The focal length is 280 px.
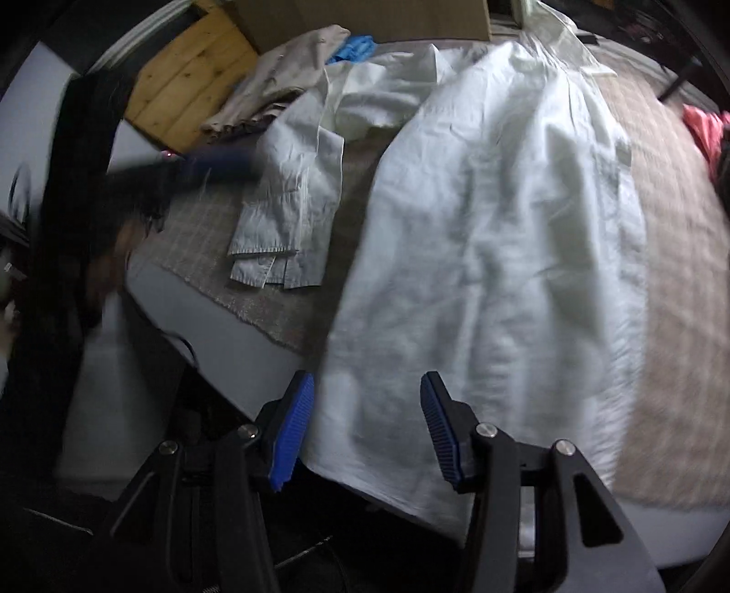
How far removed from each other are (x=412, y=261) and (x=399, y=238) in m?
0.018

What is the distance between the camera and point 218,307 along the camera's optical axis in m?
0.275

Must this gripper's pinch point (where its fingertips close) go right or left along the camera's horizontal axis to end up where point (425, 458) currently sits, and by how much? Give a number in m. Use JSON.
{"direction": "right", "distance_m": 0.036}

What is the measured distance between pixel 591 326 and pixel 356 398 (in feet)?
0.494

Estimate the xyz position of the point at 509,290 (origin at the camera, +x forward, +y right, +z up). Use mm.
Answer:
(149, 86, 7)

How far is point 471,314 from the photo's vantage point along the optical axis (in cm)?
15.4

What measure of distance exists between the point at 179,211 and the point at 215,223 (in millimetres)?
147

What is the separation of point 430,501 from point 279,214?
26.3cm

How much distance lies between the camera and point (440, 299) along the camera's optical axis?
163 mm

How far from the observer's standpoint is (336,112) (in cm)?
25.5

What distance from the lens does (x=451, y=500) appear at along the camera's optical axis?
0.132m

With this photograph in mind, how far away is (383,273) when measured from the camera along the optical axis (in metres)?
0.178

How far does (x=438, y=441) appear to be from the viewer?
0.275ft

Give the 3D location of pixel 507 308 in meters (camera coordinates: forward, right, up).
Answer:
(0.147, 0.083, -0.003)

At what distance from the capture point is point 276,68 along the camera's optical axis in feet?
1.144

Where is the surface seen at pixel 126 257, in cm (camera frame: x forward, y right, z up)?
(45.4, -52.6, 10.0)

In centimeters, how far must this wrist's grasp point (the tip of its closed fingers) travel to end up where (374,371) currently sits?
3.7

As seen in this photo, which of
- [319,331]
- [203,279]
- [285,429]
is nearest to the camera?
[285,429]

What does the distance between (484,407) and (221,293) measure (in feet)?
0.892

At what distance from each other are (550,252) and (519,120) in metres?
0.135

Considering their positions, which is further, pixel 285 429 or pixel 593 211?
pixel 593 211

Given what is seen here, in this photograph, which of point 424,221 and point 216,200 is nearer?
point 424,221

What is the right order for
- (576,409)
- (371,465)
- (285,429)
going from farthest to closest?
(371,465), (576,409), (285,429)

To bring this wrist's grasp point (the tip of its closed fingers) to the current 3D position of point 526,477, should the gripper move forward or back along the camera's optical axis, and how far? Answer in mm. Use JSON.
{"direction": "back", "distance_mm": 69}

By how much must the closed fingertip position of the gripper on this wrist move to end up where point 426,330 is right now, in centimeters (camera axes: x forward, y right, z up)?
(3.3, 3.6, 2.0)

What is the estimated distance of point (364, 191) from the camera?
9.63 inches

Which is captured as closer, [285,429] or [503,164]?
[285,429]
